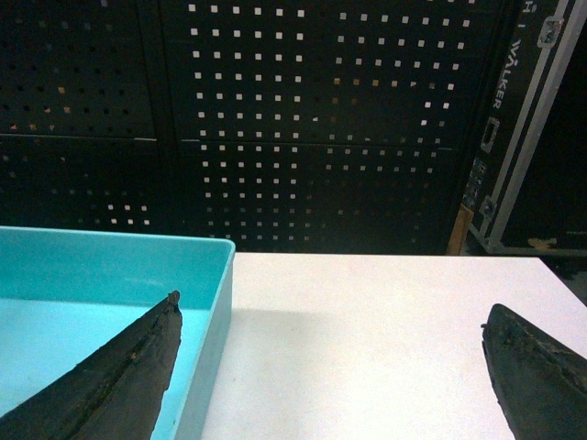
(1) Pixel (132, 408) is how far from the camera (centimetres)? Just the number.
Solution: 7.7
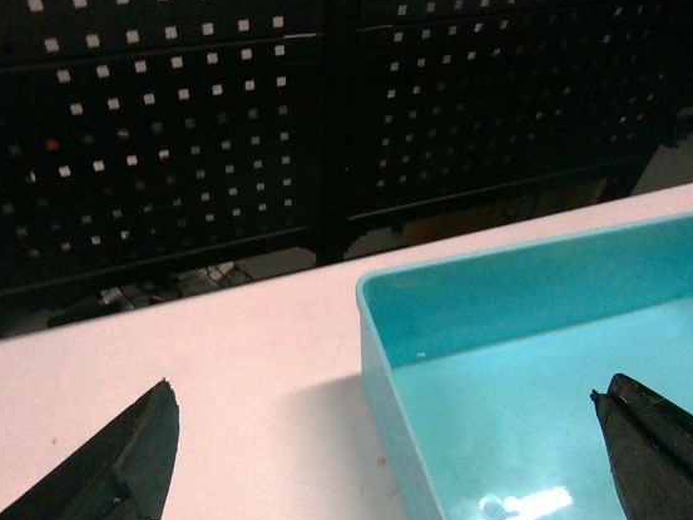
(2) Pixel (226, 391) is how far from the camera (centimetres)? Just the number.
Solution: 34.9
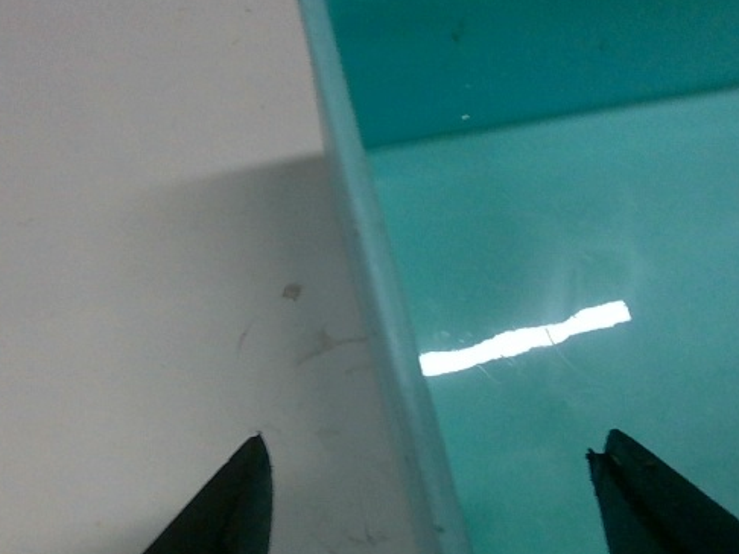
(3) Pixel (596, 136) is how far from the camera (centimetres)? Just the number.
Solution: 20.4
